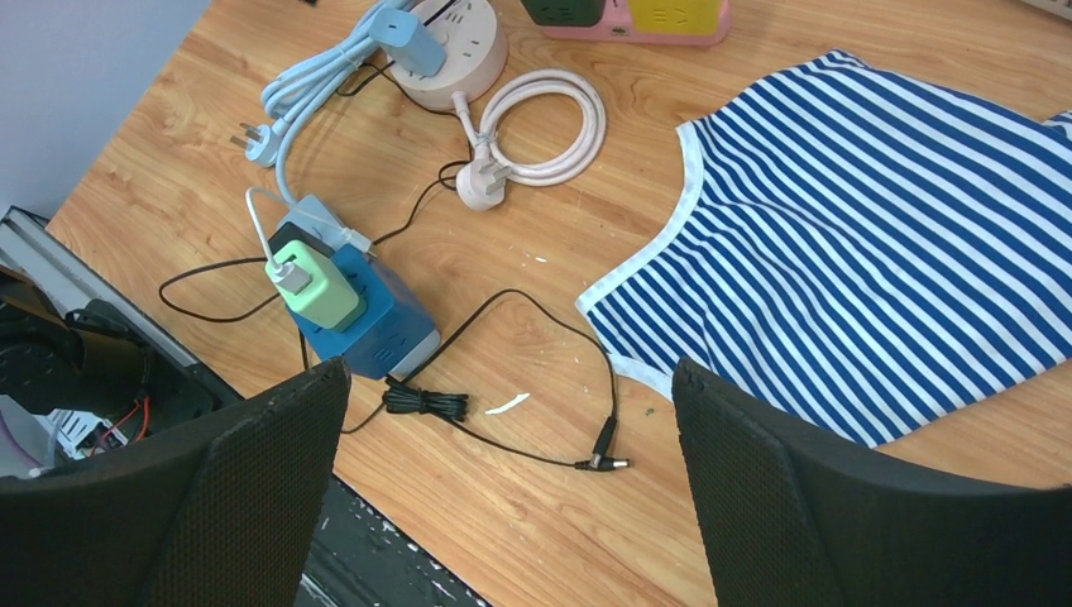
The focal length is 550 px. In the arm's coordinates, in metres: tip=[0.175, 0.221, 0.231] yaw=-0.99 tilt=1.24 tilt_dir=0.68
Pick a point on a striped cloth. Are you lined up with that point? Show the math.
Striped cloth: at (850, 275)
Spot straight below the gripper: (620, 445)
Gap right in the picture ~ 0.144 m
Gap up in the picture ~ 0.092 m
Picture right, in the arm's axes = (cos(yaw), sin(yaw)) = (cos(-0.99), sin(-0.99)) = (0.549, -0.836)
Picture up, in the arm's axes = (-sin(yaw), cos(yaw)) = (0.836, 0.549)
Move = gap right * picture right + gap up * picture up = 0.144 * (0.549, -0.836) + 0.092 * (0.836, 0.549) = (0.156, -0.070) m
Target = tip + move = (0.175, 0.221) + (0.156, -0.070) = (0.331, 0.151) m
Distance to move = sqrt(0.156**2 + (-0.070)**2) = 0.171 m
Lined up (within 0.02 m)? 0.171 >= 0.02, so no
